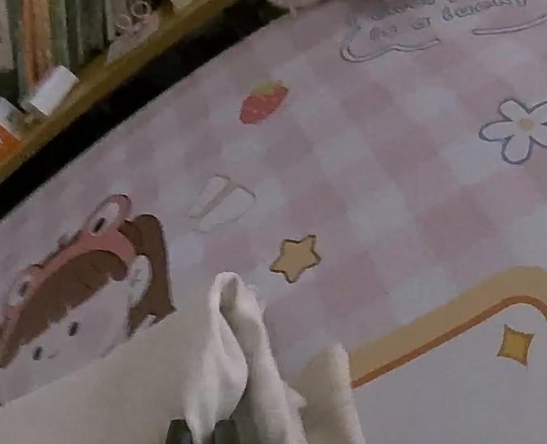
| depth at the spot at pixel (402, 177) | 23.4 cm |
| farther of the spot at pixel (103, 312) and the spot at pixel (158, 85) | the spot at pixel (158, 85) |
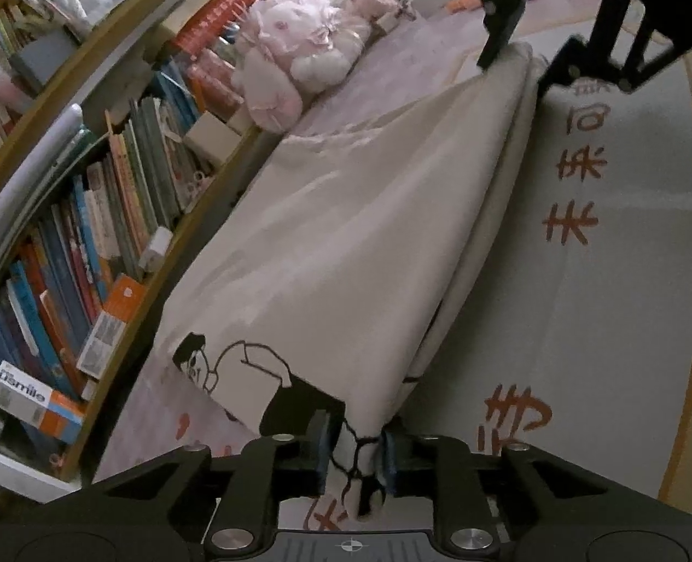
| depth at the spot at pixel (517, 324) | 14.8 cm |
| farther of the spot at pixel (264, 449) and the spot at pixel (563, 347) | the spot at pixel (563, 347) |
